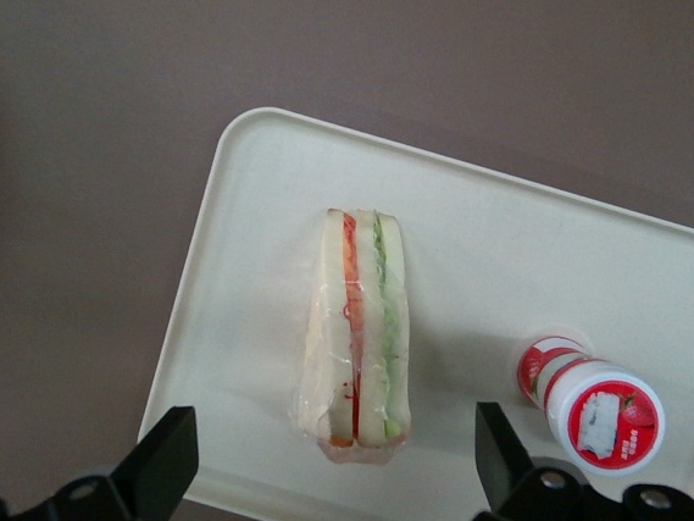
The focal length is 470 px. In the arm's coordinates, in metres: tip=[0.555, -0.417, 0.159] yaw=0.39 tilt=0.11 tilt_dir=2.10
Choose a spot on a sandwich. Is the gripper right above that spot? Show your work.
Sandwich: at (355, 352)
Spot straight below the gripper: (345, 335)
Offset right in the picture: about 0.005 m
Offset up in the picture: about -0.007 m
Picture right, in the arm's axes = (cos(yaw), sin(yaw)) = (cos(0.39), sin(0.39)) = (0.925, 0.380)
Picture up, in the arm's axes = (-sin(yaw), cos(yaw)) = (-0.380, 0.925)
Move = offset right * picture right + offset up * picture up = 0.005 * (0.925, 0.380) + (-0.007) * (-0.380, 0.925) = (0.007, -0.005) m
Goal = tip + move = (0.555, -0.417) + (0.007, -0.005) = (0.562, -0.422) m
Length of the move = sqrt(0.007^2 + (-0.005)^2) = 0.009 m
Lined up (within 0.02 m)? 0.009 < 0.02, so yes
